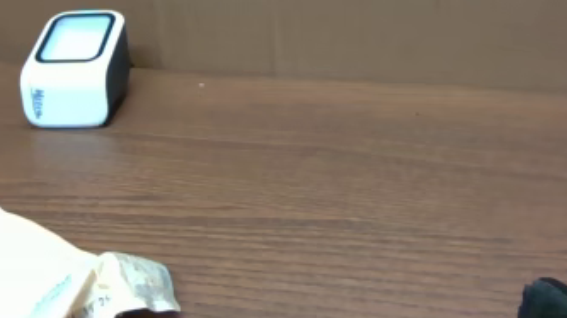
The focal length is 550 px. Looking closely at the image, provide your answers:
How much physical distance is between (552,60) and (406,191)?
255 mm

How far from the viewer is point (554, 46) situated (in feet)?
1.854

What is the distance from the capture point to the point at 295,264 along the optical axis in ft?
1.239

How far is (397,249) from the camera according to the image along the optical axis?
0.388m

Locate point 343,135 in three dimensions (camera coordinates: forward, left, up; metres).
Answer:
(0.527, -0.056, 0.023)

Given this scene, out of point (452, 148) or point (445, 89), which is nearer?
point (452, 148)

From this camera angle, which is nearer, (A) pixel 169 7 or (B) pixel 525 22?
(B) pixel 525 22

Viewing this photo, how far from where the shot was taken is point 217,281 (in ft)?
1.199

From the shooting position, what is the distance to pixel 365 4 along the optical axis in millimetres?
588

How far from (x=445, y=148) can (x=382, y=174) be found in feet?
0.239

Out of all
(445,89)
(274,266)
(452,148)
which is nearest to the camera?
(274,266)

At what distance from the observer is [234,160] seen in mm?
494

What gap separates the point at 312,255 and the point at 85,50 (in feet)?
1.084

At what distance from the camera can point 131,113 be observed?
583mm

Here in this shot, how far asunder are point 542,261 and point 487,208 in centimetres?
6.0

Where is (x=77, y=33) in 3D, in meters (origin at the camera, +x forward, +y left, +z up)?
(0.569, 0.220, 0.134)

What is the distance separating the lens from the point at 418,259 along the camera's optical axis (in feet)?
1.240

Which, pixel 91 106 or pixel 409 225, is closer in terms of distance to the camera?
pixel 409 225

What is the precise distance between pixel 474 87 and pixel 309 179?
0.255m

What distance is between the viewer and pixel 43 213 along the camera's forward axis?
434 mm

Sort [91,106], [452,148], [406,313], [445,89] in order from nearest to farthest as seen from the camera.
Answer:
[406,313]
[452,148]
[91,106]
[445,89]

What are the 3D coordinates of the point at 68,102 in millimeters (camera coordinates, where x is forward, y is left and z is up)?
(538, 214, 56)

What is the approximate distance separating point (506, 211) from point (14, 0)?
64.5 centimetres
